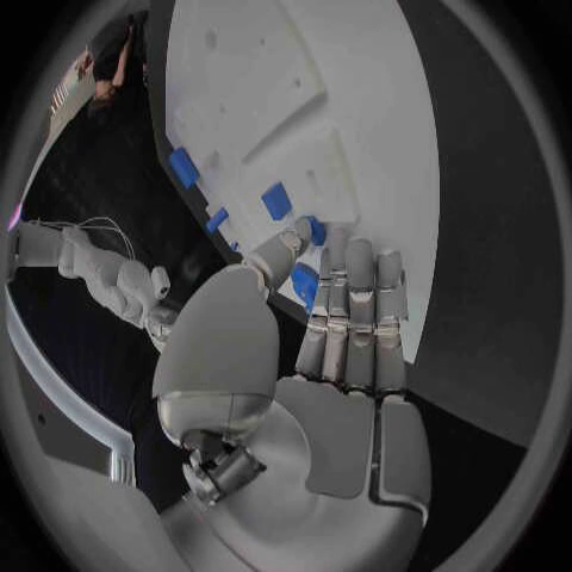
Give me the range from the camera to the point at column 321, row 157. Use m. The depth is 0.086 m.
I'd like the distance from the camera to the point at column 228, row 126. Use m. Its depth is about 0.117 m.
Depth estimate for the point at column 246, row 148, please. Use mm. Somewhere near 122 mm.
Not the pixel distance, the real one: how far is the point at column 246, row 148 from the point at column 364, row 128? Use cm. 10.1 cm or so.
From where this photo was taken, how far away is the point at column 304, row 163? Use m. About 0.097 m from the camera.
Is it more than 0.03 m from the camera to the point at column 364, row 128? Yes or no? yes
